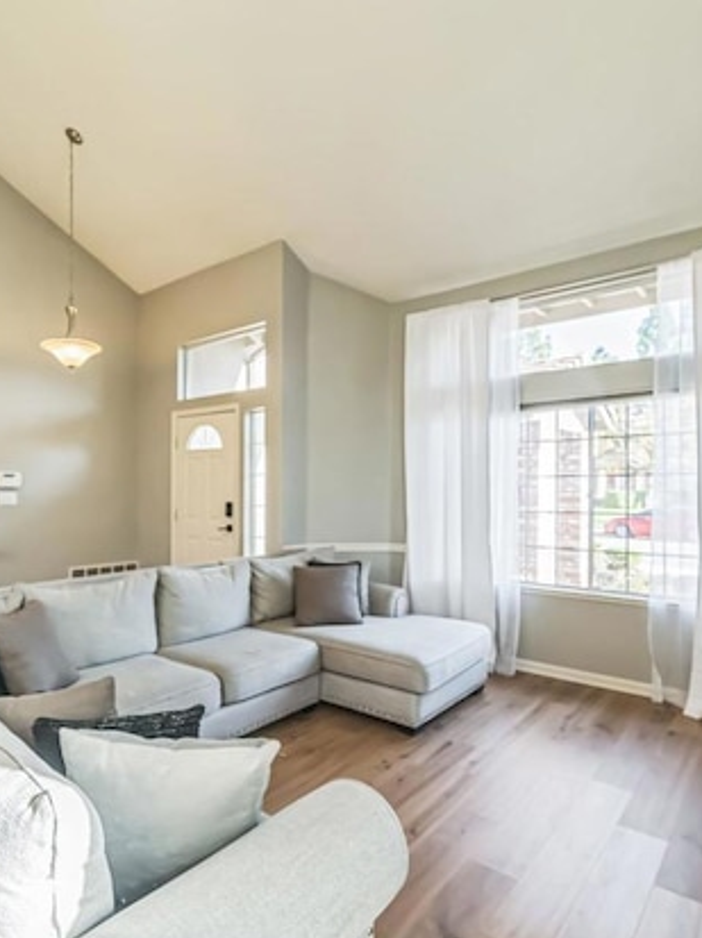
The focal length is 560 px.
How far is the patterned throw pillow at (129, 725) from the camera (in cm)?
123.7
